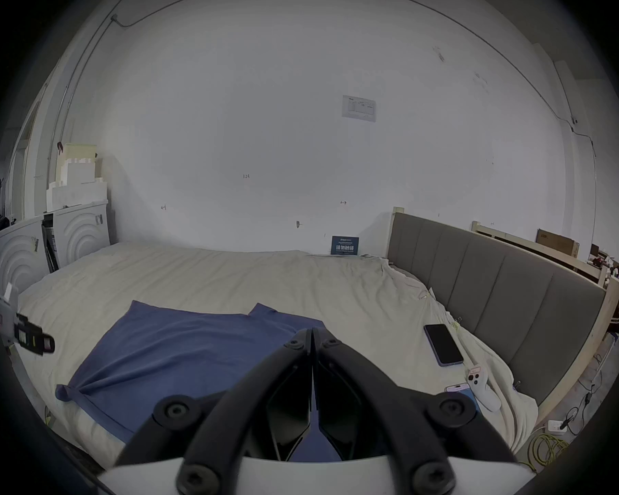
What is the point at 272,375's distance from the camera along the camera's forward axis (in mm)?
63

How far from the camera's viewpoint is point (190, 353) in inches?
14.29

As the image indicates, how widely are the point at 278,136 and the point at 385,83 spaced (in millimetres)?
842

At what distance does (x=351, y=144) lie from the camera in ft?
3.52

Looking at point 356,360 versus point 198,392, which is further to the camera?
point 198,392

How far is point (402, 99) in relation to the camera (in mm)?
981

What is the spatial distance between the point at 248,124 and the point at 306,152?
1.367 feet

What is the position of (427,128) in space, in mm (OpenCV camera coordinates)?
(834, -845, 1038)

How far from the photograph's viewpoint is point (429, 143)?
1.07m

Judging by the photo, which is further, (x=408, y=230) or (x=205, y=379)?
(x=408, y=230)

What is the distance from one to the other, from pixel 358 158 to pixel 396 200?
1.228ft

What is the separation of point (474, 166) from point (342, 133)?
3.763ft

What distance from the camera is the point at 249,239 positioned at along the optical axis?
1206 mm

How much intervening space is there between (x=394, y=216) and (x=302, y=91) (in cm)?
98.2

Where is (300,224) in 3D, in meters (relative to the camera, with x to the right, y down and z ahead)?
(-0.056, -0.145, 1.197)

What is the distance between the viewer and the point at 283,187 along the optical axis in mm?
1132

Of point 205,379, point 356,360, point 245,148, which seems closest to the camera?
point 356,360

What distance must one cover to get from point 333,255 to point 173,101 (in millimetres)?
1608

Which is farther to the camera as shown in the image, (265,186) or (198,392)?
(265,186)

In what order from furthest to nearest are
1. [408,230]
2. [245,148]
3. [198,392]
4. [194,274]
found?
[245,148] → [408,230] → [194,274] → [198,392]

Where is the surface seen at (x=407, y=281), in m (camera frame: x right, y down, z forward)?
(0.422, 0.149, 0.759)

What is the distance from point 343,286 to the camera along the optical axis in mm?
767

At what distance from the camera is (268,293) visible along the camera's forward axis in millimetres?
685
